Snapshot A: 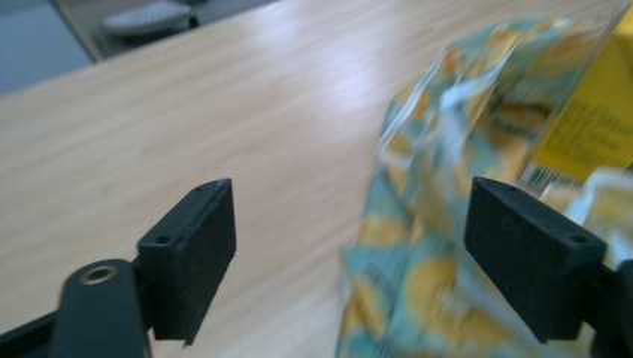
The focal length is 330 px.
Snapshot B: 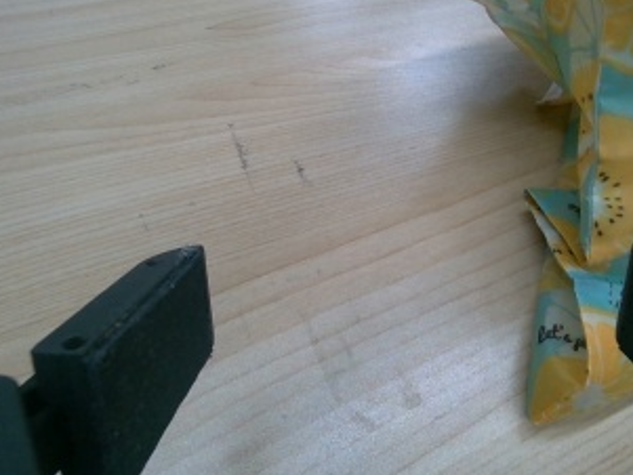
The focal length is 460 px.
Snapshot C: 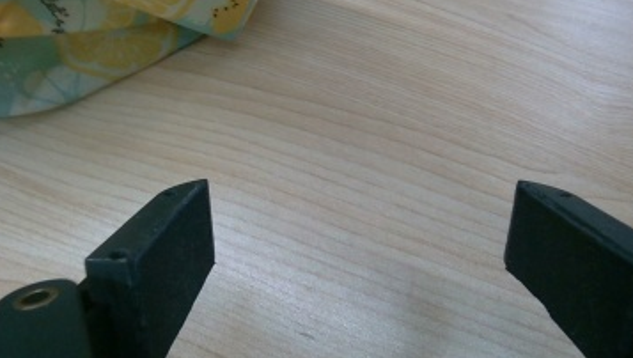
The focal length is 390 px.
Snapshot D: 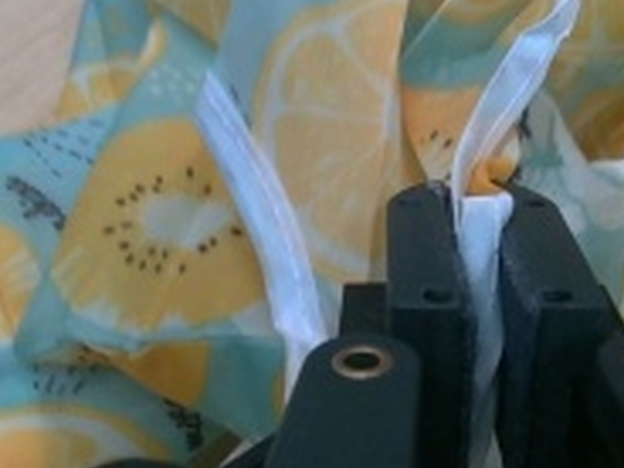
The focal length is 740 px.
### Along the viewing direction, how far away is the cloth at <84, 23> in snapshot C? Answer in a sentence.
It's roughly 15.2 cm from the lens.

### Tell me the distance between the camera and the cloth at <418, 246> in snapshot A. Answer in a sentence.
The camera is 17.9 cm from the cloth at <418, 246> in snapshot A.

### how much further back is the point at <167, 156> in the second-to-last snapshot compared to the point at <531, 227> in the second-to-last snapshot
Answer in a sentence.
That's about 6.6 cm.

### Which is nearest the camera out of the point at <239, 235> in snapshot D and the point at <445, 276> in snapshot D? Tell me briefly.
The point at <445, 276> in snapshot D.

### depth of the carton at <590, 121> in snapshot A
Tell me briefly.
Around 16.5 cm.

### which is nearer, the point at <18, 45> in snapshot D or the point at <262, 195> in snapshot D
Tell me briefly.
Should be the point at <262, 195> in snapshot D.

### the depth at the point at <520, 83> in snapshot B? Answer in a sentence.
I'd estimate 22.7 cm.

